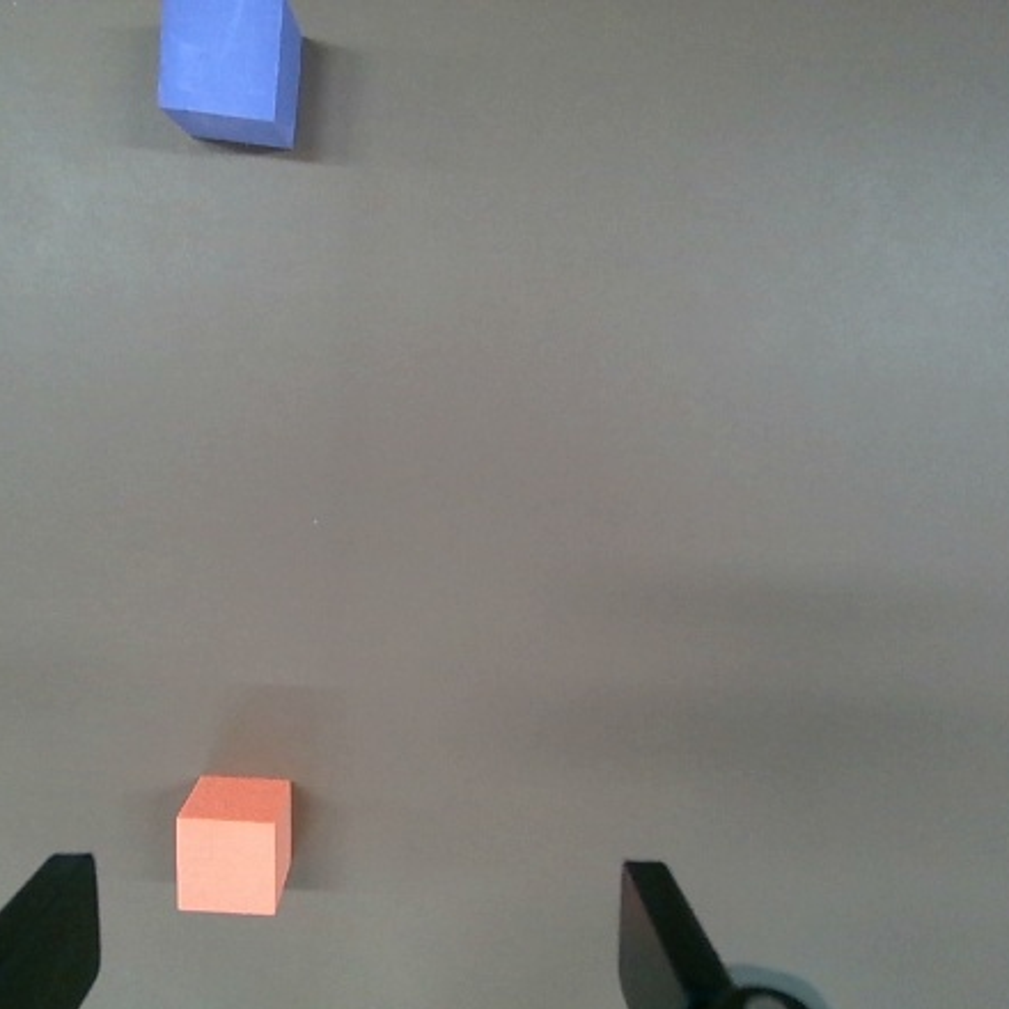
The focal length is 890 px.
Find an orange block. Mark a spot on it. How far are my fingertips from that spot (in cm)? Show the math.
Where the fingertips would meet: pixel (367, 877), depth ≈ 16.4 cm
Orange block: pixel (237, 845), depth ≈ 53.1 cm
Ahead = object depth − fingertip depth = 53.1 − 16.4 = 36.7 cm
Right of the fingertips ≈ -10.2 cm
Down from the fingertips ≈ 11.5 cm
Distance = √(ahead² + right² + down²) = √(36.7² + (-10.2)² + 11.5²) = 39.8 cm
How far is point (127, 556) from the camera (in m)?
0.555
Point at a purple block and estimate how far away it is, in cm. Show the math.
Pixel: (230, 69)
Edge pixels: (160, 70), (302, 76)
Span in the image = √((302 − 160)² + (76 − 70)²) = 142 px
Actual span ≈ 7.5 cm
Depth = focal length × actual span / span in the image = 890 × 7.5 / 142 = 47.0 cm
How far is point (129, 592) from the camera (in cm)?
56.0
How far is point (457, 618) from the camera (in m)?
0.561
